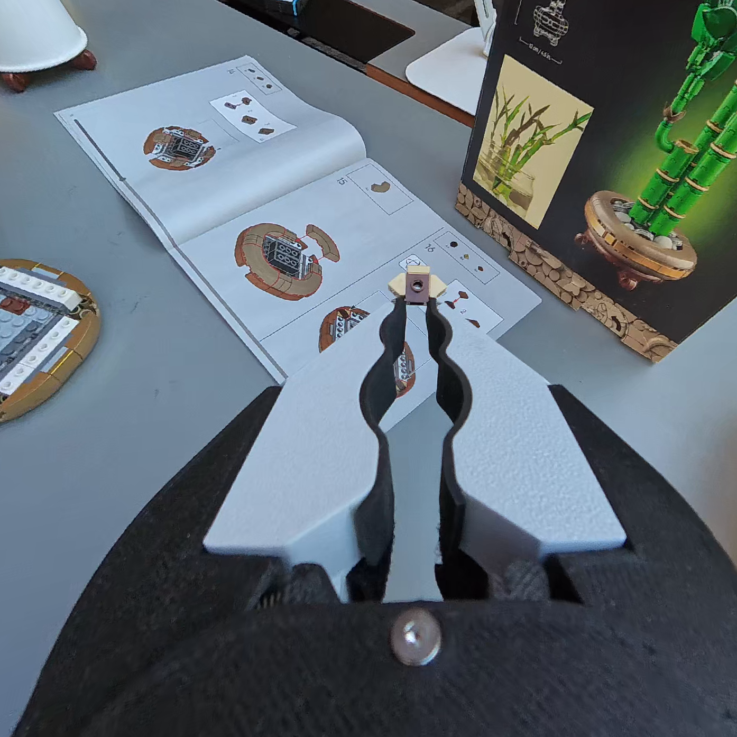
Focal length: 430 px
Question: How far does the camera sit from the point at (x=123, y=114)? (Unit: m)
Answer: 0.377 meters

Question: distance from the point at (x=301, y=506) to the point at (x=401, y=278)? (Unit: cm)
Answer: 9.4 centimeters

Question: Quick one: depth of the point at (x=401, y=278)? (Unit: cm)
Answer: 14.6 centimeters

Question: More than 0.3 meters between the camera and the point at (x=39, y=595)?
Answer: no

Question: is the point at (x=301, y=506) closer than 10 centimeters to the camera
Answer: yes

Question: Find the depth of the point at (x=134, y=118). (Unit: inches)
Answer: 14.8 inches

